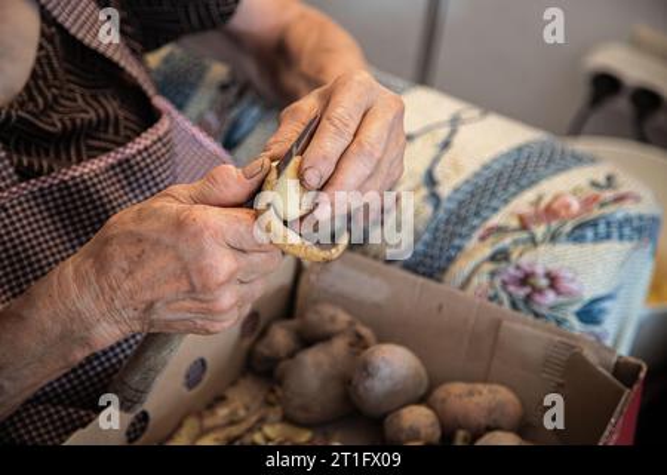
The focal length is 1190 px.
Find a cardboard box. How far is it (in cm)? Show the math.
Pixel: (437, 346)
Edge pixels: (73, 435), (642, 364)
Size in pixels = √((642 - 73)² + (435 - 364)²) = 573 px
Real size ≈ 46.4 cm
Distance = focal length · real size / size in pixels = 1190 · 46.4 / 573 = 96.4 cm
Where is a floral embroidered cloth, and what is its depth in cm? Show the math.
Pixel: (501, 210)
Edge pixels: (163, 54), (648, 276)
Size in pixels = √((648 - 163)² + (276 - 54)²) = 533 px
Real size ≈ 46.6 cm
Distance = focal length · real size / size in pixels = 1190 · 46.6 / 533 = 104.0 cm
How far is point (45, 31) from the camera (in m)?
0.936
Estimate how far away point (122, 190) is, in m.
0.922
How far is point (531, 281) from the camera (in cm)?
99.9
